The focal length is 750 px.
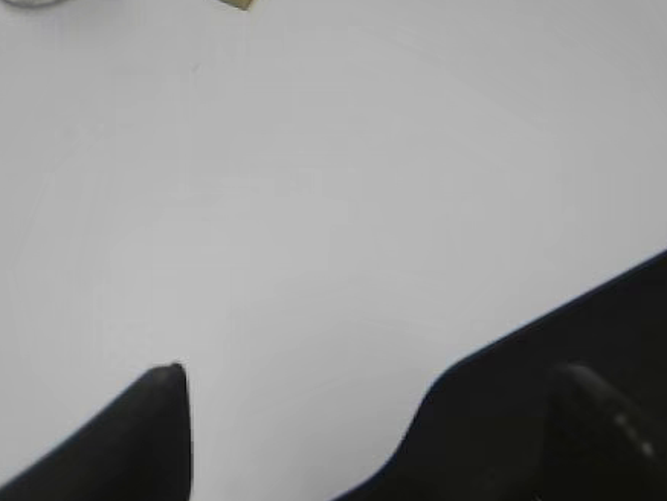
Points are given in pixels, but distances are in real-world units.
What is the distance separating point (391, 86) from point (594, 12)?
122 millimetres

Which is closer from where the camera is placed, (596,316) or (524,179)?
(524,179)

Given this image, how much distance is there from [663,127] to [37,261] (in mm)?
309

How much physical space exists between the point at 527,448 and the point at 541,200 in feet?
2.65

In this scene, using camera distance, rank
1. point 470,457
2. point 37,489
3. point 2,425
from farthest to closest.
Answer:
point 470,457, point 2,425, point 37,489

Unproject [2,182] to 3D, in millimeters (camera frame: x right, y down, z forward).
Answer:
(-157, -32, 361)

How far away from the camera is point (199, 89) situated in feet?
1.25

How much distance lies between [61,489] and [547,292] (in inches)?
11.31

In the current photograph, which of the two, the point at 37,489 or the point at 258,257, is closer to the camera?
the point at 37,489

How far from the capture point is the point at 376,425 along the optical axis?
31.8 cm

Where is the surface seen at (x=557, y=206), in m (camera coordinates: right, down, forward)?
(0.108, -0.021, 0.357)

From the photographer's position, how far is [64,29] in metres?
0.40

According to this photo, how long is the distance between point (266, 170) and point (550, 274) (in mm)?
143

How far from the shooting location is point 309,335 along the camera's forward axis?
0.33 m

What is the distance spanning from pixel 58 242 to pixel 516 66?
0.24 m

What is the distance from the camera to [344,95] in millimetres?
381

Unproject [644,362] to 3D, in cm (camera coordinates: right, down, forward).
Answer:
(47.0, 16.9, 113.9)

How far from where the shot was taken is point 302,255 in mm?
347

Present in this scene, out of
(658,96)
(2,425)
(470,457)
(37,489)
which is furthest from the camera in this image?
(470,457)

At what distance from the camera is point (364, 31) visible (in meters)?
0.40

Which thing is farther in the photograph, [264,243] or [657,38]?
[657,38]

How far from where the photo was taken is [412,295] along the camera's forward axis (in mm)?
340

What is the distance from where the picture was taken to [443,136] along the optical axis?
372 mm
